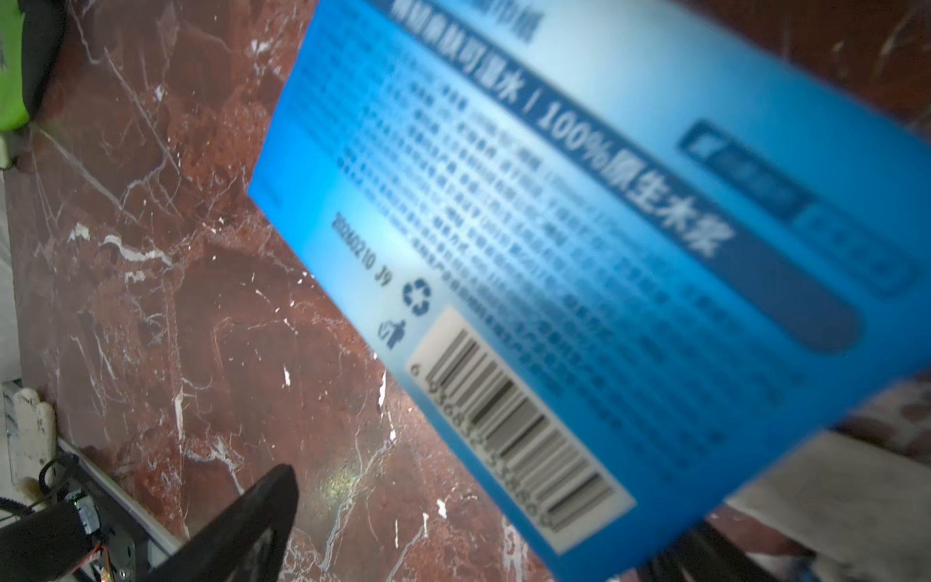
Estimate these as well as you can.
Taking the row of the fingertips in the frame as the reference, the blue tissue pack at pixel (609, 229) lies above it.
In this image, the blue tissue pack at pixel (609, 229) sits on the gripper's right.
